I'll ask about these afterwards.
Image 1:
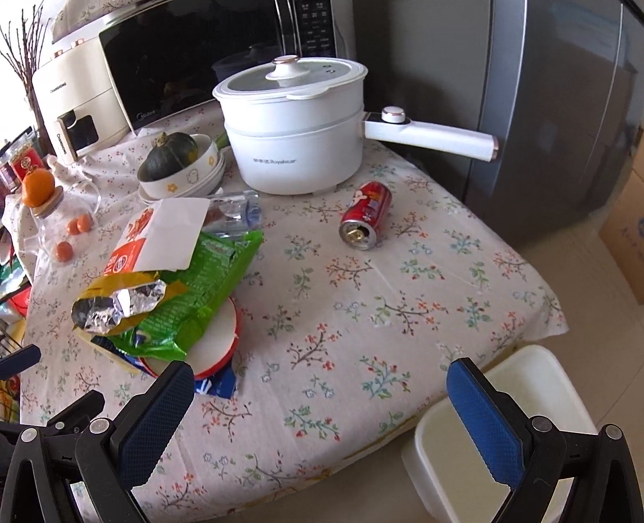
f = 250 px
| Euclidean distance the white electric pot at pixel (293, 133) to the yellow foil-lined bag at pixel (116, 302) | 11.4 inches |
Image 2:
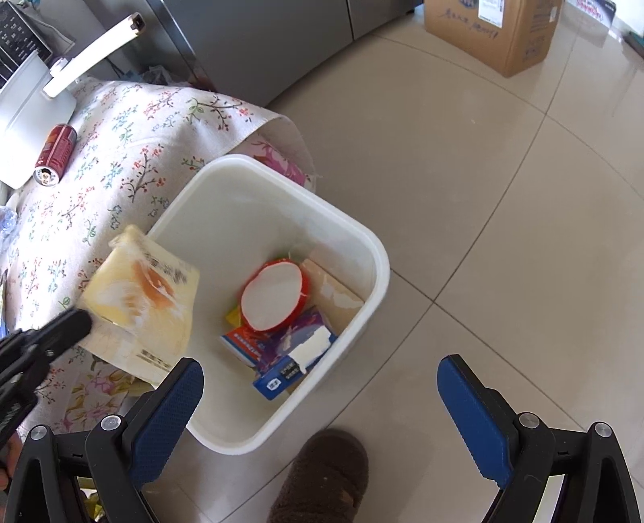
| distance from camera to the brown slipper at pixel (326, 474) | 13.4 inches |
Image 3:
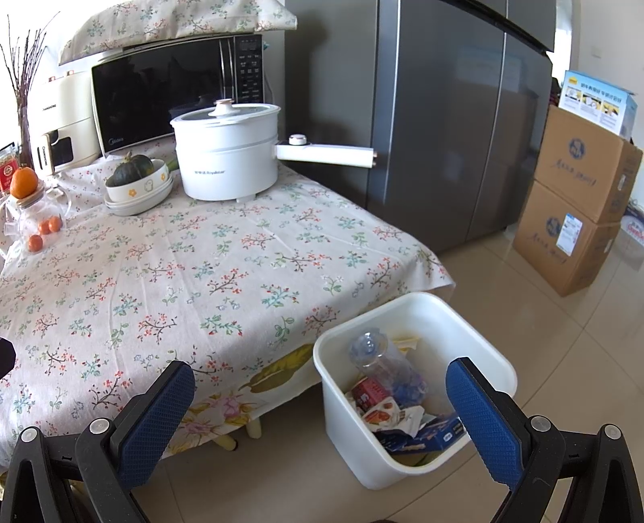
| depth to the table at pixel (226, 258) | 16.3 inches |
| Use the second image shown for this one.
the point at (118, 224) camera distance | 8.9 inches |
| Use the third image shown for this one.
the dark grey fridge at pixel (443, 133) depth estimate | 24.5 inches |
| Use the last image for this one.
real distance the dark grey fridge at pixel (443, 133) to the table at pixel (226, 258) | 23.5 inches |
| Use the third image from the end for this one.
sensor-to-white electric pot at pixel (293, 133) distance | 13.6 inches |
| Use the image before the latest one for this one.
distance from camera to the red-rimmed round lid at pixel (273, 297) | 15.1 inches |
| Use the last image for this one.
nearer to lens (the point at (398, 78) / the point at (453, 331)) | the point at (453, 331) |
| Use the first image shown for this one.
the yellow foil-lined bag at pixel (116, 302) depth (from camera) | 7.8 inches |
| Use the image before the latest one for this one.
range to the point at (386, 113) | 21.6 inches |
